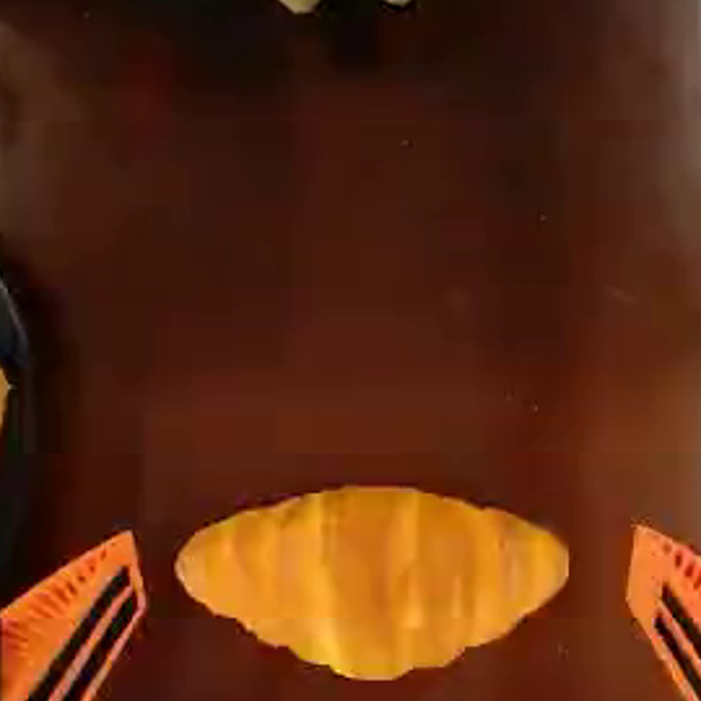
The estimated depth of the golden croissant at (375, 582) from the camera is 21.0 cm.
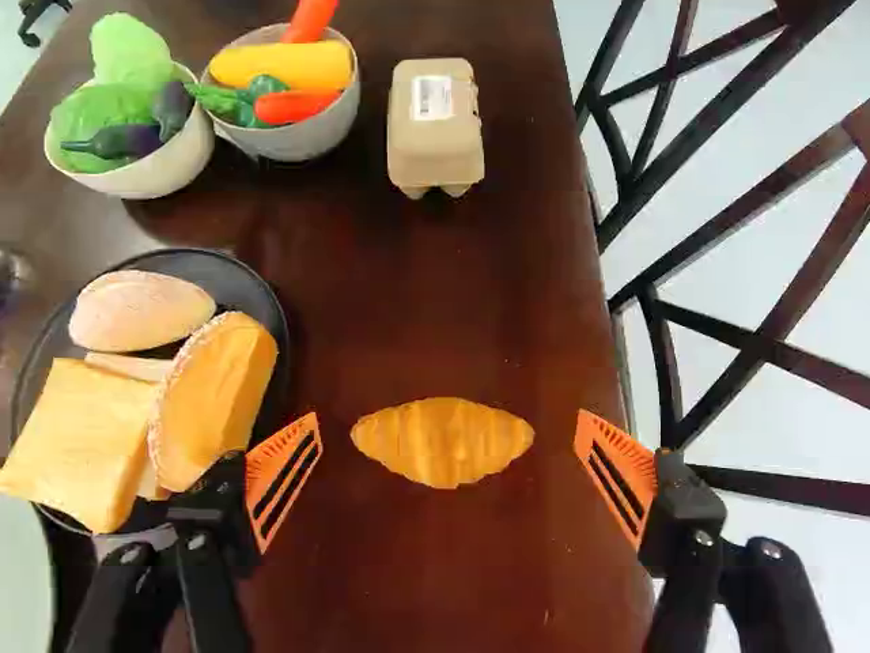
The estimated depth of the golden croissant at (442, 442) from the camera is 23.8 cm.
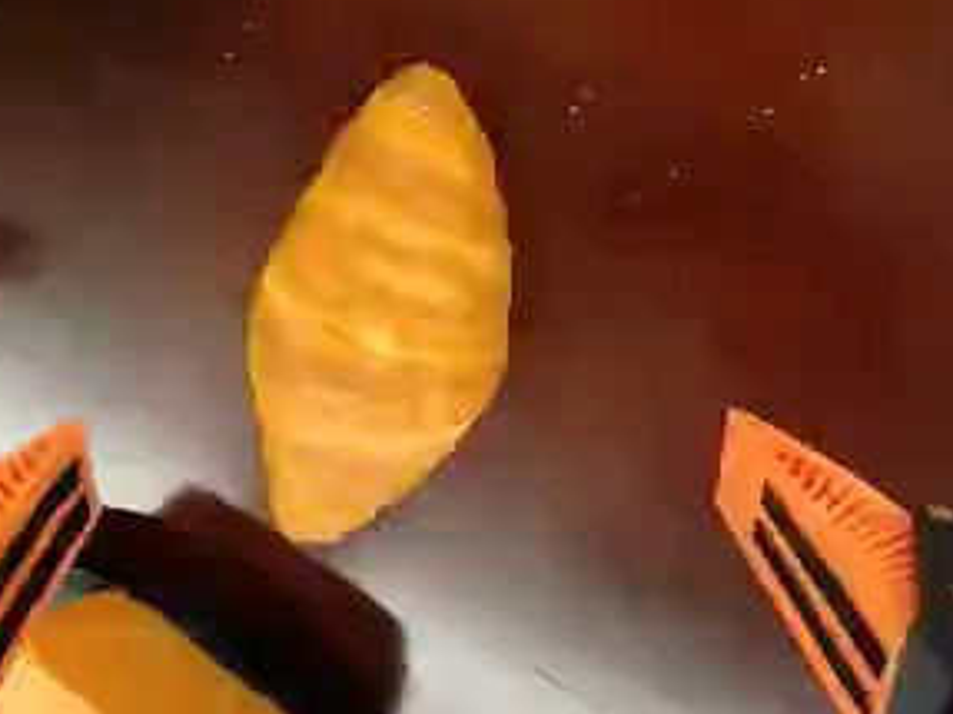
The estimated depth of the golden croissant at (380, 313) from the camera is 19.3 cm.
